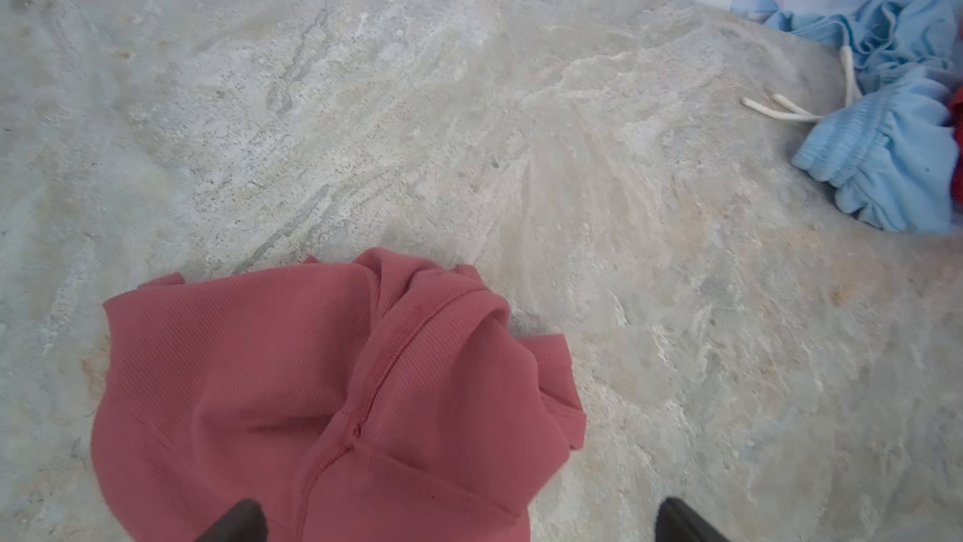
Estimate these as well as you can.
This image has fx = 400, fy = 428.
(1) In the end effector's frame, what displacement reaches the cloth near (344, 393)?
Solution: left 54 mm, then down 41 mm, then forward 92 mm
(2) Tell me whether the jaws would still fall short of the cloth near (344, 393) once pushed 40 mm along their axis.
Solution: yes
